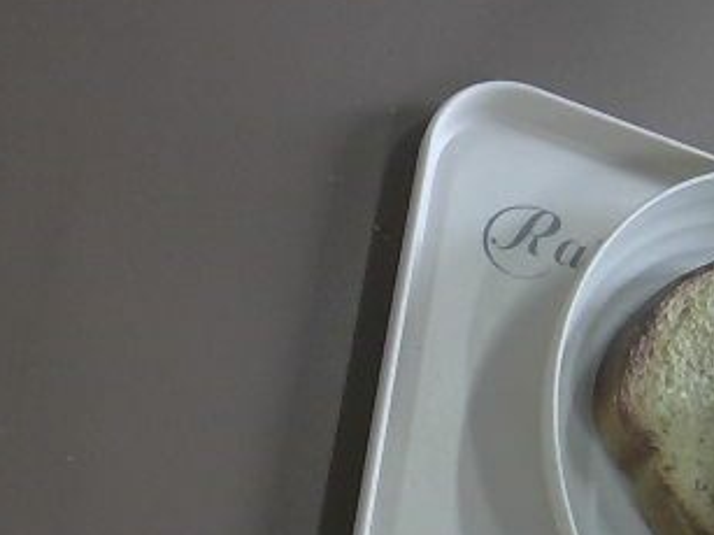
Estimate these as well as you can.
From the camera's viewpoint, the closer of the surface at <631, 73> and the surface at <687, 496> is the surface at <687, 496>.
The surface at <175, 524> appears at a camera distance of 31.4cm.
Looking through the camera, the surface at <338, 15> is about 41.9cm away.
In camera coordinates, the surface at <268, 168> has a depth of 38.0cm.
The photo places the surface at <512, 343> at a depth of 37.2cm.
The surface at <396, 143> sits 40.0cm from the camera.
